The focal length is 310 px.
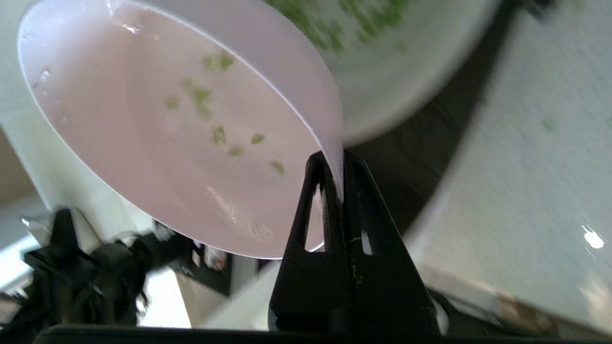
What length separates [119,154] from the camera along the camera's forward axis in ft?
0.55

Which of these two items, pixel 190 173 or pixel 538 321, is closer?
pixel 190 173

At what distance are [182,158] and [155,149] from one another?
0.051 feet

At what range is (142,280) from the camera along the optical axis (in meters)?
0.54

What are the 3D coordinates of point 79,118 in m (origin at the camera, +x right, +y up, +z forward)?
(-0.111, 0.027, 0.149)

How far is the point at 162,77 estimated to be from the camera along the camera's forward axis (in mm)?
155

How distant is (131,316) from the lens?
1.731ft

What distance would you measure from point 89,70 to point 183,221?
0.09m

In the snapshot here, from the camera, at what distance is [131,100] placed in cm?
16.1

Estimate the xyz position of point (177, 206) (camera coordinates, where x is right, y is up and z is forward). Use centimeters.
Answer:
(-7.7, -2.0, 18.3)

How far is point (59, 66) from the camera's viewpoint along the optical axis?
129mm

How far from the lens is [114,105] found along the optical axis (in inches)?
6.21

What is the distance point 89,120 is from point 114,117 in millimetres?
11

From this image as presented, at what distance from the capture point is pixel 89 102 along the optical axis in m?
0.15

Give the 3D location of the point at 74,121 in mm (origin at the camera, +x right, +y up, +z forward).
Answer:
(-112, 25, 147)

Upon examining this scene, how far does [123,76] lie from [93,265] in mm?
445

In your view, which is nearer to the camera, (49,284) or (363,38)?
(363,38)

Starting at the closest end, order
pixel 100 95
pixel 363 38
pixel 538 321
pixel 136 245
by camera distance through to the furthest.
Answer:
pixel 100 95
pixel 363 38
pixel 538 321
pixel 136 245

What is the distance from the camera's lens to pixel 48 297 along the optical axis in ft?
1.40

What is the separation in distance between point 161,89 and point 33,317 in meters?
0.44

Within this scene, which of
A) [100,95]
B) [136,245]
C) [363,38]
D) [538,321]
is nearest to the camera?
[100,95]

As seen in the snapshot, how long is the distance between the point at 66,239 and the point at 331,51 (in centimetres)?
45.7

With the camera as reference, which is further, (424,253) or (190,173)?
(424,253)
